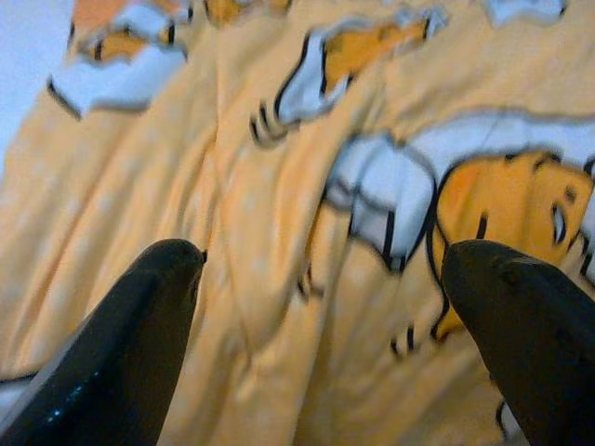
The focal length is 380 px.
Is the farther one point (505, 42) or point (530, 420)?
point (505, 42)

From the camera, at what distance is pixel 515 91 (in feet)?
1.142

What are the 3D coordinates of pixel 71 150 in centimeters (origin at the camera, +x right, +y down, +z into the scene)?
(-16.6, -5.1, 27.5)

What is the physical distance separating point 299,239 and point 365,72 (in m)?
0.186

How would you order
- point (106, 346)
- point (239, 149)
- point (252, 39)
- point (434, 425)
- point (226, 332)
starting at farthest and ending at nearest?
1. point (252, 39)
2. point (434, 425)
3. point (239, 149)
4. point (226, 332)
5. point (106, 346)

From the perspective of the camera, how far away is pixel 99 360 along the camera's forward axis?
0.056 m

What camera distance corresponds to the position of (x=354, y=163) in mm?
285

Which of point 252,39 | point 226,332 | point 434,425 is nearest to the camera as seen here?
point 226,332

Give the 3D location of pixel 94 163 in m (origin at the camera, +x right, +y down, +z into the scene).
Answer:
(-0.146, -0.041, 0.269)

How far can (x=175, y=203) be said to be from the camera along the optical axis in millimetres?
251

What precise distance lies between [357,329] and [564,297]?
21.6cm

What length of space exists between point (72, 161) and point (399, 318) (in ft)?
0.868

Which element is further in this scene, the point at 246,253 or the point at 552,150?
the point at 552,150

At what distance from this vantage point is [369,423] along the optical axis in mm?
319

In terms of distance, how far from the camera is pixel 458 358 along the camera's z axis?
30.7 centimetres

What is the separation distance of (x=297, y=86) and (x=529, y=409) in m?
0.309

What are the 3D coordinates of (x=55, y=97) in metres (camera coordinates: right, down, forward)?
(-0.198, -0.100, 0.306)

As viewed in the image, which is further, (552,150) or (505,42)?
(505,42)

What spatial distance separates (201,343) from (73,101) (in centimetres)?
22.2

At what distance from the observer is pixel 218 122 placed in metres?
0.301

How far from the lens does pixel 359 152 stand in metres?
0.291

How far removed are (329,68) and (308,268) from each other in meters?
0.206

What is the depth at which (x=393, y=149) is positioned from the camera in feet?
0.979
